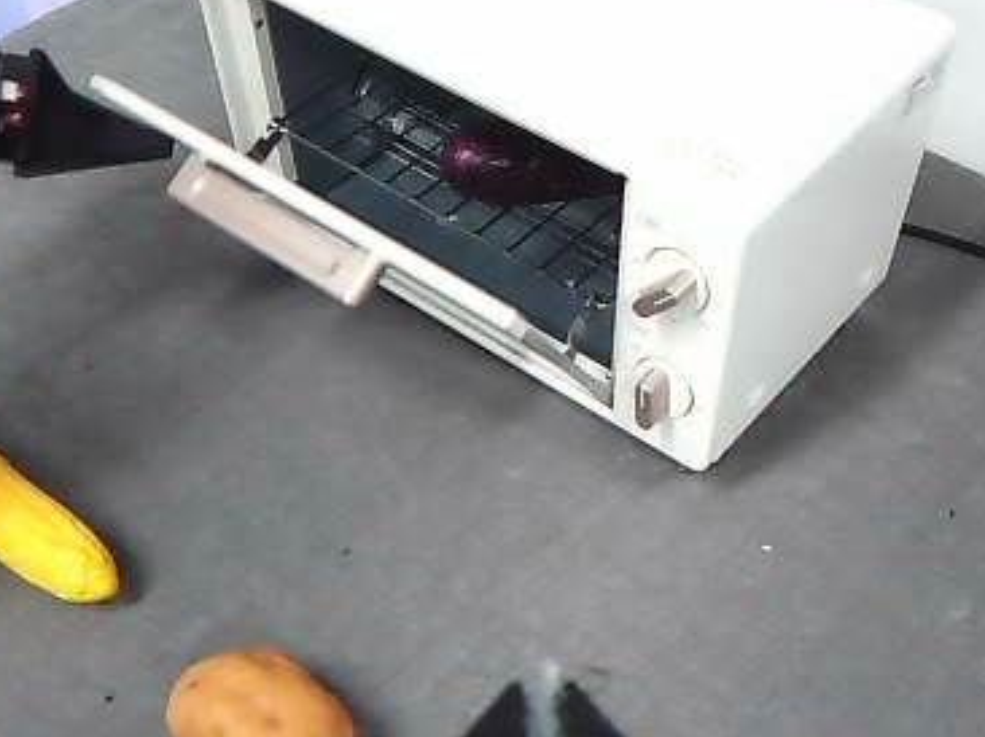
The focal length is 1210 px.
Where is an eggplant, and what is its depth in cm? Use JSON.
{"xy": [504, 165], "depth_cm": 69.2}
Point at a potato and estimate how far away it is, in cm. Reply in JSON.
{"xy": [246, 711], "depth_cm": 54.8}
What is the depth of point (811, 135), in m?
0.57
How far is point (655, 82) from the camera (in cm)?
59.1
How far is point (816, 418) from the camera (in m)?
0.73
